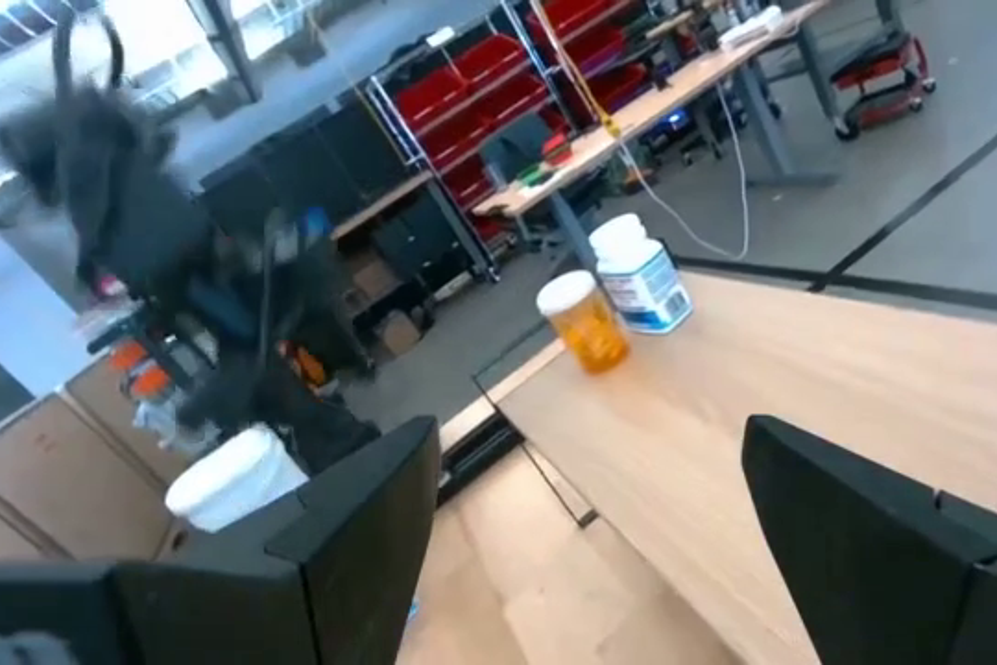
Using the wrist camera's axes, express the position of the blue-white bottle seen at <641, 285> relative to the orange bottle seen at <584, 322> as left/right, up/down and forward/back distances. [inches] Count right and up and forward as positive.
(1.6, 1.0, -0.1)
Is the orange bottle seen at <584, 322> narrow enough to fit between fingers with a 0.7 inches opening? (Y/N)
N
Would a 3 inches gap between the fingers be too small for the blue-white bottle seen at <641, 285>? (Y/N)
N
